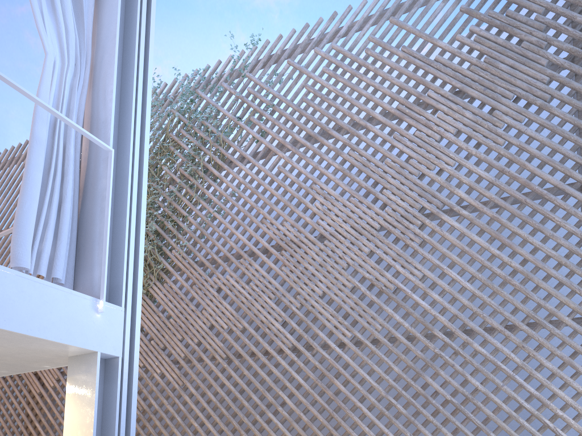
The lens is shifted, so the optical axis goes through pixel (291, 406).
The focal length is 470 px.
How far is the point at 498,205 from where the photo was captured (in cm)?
285

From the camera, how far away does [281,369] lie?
468 centimetres

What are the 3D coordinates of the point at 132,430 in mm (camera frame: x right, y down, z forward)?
(-518, 81, 1532)

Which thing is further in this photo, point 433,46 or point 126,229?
point 433,46

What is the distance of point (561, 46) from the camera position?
2671 mm

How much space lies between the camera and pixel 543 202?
8.76 ft

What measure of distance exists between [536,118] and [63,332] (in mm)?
2844

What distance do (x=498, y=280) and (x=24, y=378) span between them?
4.19 meters

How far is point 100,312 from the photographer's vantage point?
144 cm

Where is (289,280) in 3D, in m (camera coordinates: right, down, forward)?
(-0.01, -0.87, 3.24)

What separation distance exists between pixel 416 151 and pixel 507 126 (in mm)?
530

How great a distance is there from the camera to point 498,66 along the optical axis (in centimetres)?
281

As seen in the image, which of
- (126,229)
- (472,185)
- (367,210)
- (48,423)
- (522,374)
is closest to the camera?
(126,229)

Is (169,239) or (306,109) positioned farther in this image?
(169,239)

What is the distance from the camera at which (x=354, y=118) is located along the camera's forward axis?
3171 mm

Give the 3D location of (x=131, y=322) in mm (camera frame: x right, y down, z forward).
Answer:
(-541, -283, 1581)

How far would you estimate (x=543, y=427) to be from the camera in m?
2.54

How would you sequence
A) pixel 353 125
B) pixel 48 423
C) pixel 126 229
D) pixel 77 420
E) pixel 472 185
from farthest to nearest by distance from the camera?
pixel 48 423 > pixel 353 125 > pixel 472 185 > pixel 126 229 > pixel 77 420

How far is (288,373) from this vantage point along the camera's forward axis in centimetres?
464

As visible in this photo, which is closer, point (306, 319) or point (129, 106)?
point (129, 106)

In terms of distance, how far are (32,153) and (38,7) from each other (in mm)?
508

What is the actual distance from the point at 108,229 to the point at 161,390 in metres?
2.31

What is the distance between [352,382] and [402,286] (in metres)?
0.67
